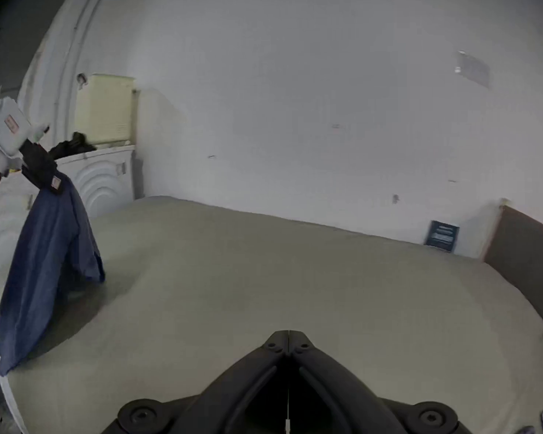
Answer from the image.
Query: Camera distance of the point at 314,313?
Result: 0.41 metres.
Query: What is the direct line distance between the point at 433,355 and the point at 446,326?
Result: Roughly 0.12 metres.
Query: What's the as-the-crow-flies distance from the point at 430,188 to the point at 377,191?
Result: I'd say 0.27 metres.
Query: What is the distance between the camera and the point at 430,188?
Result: Roughly 0.79 metres.
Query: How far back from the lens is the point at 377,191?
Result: 0.88 metres, roughly.
